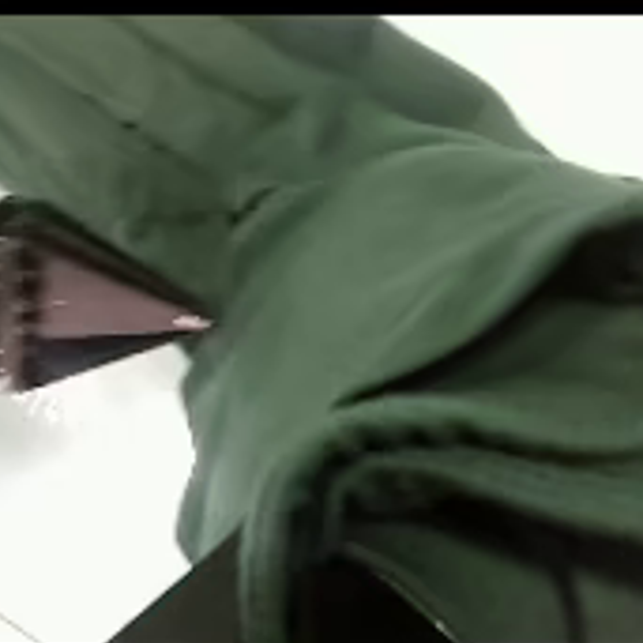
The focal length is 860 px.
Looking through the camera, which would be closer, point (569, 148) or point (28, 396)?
point (569, 148)

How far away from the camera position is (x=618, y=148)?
0.290 m

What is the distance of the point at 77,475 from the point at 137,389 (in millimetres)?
89

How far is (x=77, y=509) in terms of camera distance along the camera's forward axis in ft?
1.672

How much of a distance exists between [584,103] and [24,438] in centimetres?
37.7

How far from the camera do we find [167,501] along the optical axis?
45.9 centimetres

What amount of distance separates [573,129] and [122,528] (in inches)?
13.09

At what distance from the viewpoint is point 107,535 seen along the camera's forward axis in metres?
0.500

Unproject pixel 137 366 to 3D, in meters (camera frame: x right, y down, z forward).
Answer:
(-0.097, 0.024, 0.446)

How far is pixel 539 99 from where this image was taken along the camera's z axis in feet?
0.989

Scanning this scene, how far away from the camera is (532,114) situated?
0.996 ft

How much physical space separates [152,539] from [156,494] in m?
0.031

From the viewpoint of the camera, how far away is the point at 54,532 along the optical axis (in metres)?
0.527

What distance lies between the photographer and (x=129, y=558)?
0.493 m

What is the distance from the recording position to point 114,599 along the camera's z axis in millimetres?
514

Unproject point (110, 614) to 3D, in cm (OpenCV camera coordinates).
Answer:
(-13.1, 18.3, 52.1)

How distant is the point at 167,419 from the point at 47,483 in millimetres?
126

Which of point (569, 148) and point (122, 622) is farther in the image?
point (122, 622)

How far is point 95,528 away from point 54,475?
0.042m

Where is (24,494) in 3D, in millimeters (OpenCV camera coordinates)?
(-189, 110, 532)
